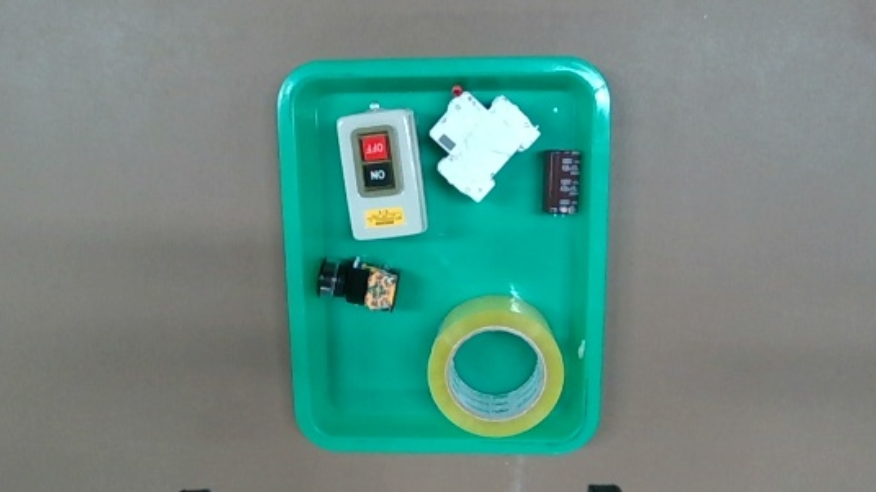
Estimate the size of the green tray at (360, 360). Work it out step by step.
True span: about 32.9 cm
Edge pixels: (444, 59), (444, 451)
Span in the image = 451 - 59 = 392 px
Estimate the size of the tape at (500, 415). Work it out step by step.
True span: about 11.6 cm
Edge pixels: (496, 296), (496, 437)
Span in the image = 437 - 296 = 141 px
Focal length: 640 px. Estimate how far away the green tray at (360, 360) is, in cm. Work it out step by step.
Depth = focal length * true span / span in the image = 640 * 32.9 / 392 = 53.7 cm
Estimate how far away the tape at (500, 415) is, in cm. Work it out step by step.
Depth = focal length * true span / span in the image = 640 * 11.6 / 141 = 52.7 cm
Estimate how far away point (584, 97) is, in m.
0.499
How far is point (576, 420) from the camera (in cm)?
54.6
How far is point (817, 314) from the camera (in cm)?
53.9
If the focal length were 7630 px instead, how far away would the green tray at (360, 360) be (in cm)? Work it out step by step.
Depth = focal length * true span / span in the image = 7630 * 32.9 / 392 = 640.4 cm
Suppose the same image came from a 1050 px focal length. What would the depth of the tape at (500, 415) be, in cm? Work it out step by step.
Depth = focal length * true span / span in the image = 1050 * 11.6 / 141 = 86.4 cm
